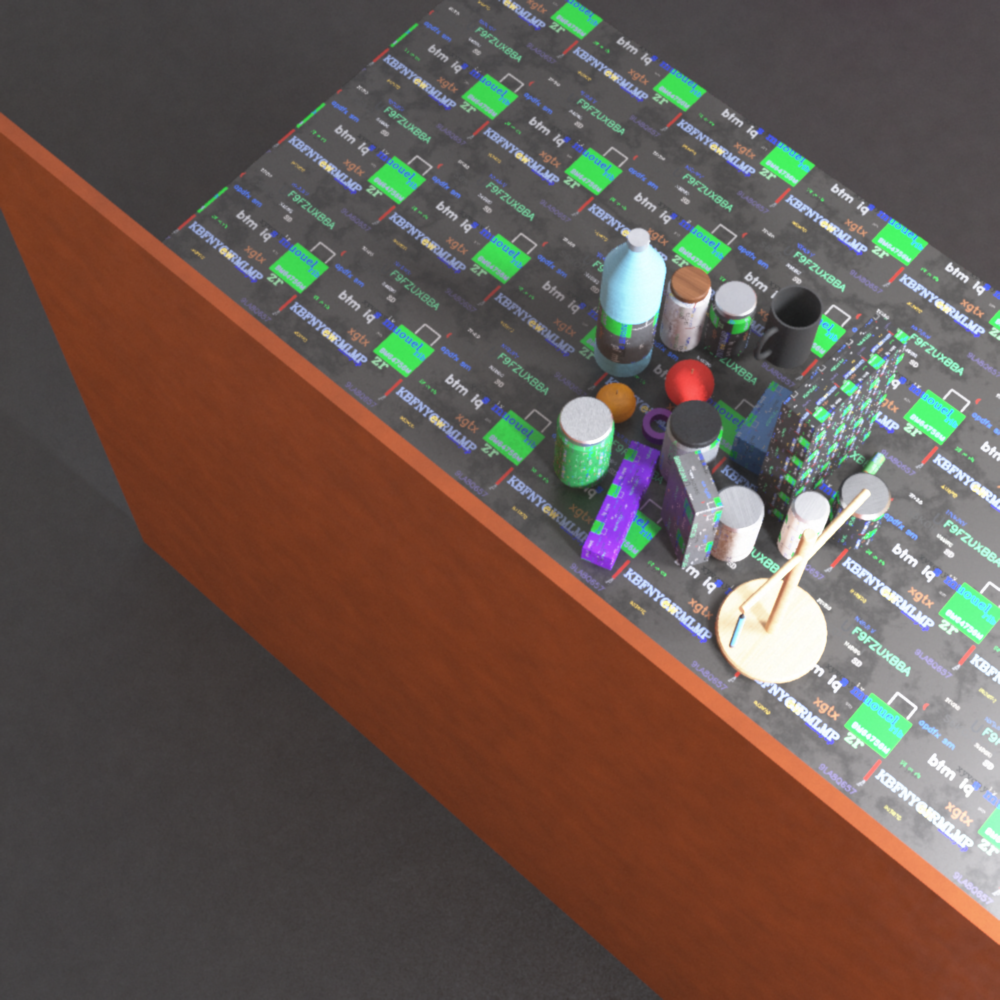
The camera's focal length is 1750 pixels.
Question: Let me check the distance from the jar seen at (685, 308) to the spot at pixel (452, 25). No need to be exact. Reply in plain English.
Answer: The distance from the jar seen at (685, 308) to the spot at pixel (452, 25) is 0.7 m.

Question: depth from camera for the box seen at (829, 415)
No need to be exact. Reply in plain English.
Answer: Measured from the camera, the box seen at (829, 415) is 2.3 m away.

Question: Camera distance of the jar seen at (685, 308)? No need to be exact. Reply in plain English.
Answer: The camera sees the jar seen at (685, 308) at a depth of 2.6 m.

Question: I'm trying to figure out how much farther back the spot at pixel (452, 25) is than the can seen at (865, 516). Any idea? No need to be exact. Reply in plain English.
Answer: How much farther the spot at pixel (452, 25) is than the can seen at (865, 516) from the camera: 0.5 m.

